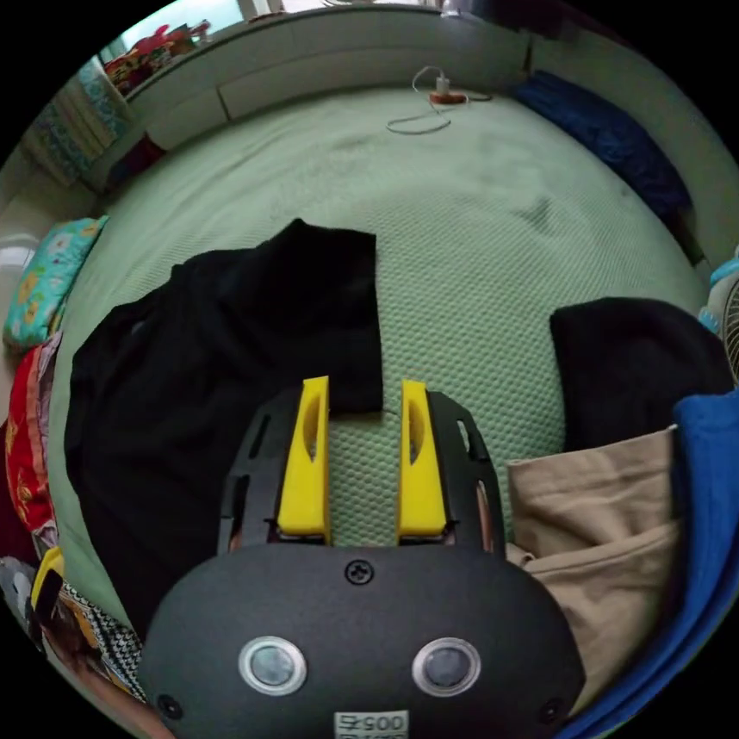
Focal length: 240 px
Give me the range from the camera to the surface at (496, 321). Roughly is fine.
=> The surface at (496, 321) sits about 0.22 m away.
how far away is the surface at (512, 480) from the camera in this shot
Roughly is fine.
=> Its depth is about 0.12 m.
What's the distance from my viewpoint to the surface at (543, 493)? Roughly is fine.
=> Maybe 0.10 m.
